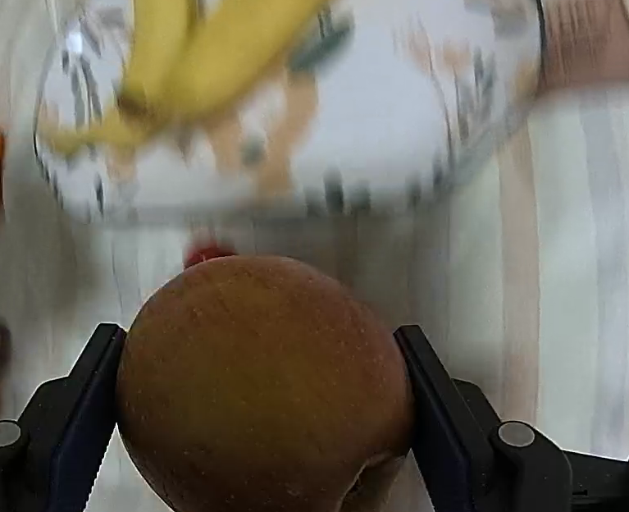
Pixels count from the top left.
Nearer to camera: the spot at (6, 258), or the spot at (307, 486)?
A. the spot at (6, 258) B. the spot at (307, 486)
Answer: B.
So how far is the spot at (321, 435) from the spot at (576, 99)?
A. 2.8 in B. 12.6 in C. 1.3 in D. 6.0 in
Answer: D.
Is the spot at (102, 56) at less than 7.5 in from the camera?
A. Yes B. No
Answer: B.
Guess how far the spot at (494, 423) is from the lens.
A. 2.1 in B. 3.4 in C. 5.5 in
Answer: B.
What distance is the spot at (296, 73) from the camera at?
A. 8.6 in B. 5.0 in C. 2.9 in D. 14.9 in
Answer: A.
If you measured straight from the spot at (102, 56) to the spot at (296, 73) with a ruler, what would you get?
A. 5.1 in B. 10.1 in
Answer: A.
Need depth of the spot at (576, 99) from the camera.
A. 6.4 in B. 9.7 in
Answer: A.
